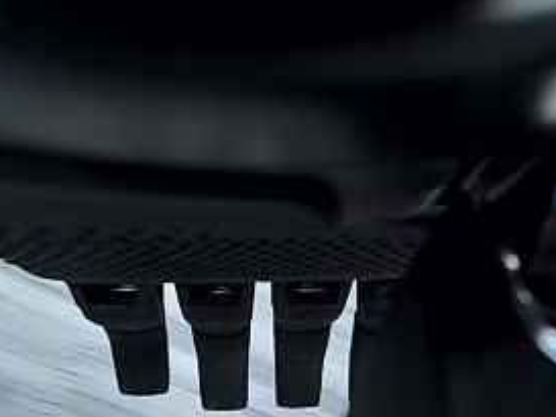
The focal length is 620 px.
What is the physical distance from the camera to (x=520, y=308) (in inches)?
2.26

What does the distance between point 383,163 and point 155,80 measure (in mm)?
21

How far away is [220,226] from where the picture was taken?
68 mm

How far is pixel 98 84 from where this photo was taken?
55 millimetres

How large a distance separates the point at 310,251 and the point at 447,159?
22 millimetres

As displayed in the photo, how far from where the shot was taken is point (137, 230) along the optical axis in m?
0.069

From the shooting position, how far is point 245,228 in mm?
68

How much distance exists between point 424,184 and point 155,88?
26mm

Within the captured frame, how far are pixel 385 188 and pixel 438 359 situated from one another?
0.019 metres

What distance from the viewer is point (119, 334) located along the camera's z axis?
143mm

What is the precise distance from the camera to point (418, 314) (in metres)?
0.067

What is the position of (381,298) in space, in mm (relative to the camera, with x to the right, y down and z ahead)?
(19, 16, 110)

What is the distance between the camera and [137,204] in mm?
64

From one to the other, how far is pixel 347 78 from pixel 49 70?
0.079ft

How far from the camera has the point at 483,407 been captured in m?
0.059

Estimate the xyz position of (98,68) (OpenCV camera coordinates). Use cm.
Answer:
(-1.4, -1.1, 5.4)

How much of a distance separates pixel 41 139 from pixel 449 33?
0.035m

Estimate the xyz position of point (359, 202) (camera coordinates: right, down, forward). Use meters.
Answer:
(0.008, 0.000, 0.062)
